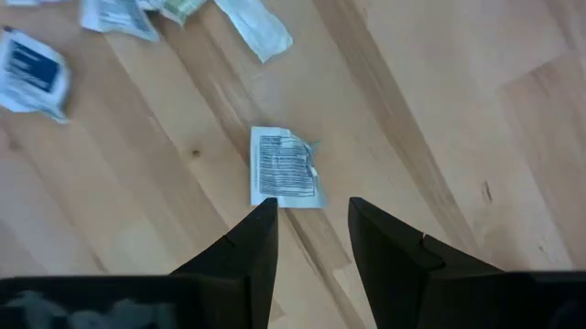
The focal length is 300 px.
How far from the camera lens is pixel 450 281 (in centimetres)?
5.3

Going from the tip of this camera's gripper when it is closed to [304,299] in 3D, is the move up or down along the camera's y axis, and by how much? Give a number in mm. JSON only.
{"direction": "down", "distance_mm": 82}

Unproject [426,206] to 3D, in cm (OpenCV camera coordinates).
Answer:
(9.1, 2.8, 19.7)

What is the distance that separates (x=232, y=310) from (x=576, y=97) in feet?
0.749

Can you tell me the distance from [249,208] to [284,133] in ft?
0.195

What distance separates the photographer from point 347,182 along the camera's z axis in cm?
19.5

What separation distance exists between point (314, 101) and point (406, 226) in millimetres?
118

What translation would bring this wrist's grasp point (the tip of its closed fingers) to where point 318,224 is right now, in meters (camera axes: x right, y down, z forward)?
(0.009, 0.022, 0.094)

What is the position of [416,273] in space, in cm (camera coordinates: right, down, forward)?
(2.7, 2.3, 6.2)

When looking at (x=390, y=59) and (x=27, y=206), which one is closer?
(x=390, y=59)

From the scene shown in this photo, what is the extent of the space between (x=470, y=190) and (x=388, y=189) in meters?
0.053

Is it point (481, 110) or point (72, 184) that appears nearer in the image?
point (481, 110)

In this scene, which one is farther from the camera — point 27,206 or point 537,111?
point 27,206

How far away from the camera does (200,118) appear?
0.188 metres

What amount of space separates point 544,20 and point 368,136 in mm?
115

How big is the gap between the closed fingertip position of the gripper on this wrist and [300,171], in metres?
0.073

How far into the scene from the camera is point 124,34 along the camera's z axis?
0.176m

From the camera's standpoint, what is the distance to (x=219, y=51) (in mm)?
177

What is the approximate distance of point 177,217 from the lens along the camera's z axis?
0.678 feet

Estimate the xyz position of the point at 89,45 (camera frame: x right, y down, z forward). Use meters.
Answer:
(-0.121, -0.072, 0.178)

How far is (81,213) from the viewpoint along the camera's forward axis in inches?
8.20

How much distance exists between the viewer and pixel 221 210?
204 millimetres

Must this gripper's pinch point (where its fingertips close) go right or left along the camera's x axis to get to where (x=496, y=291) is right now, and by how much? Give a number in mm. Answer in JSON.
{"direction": "right", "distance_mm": 19}

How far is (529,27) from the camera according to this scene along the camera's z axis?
166 millimetres

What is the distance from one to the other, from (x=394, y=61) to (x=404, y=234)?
131 mm
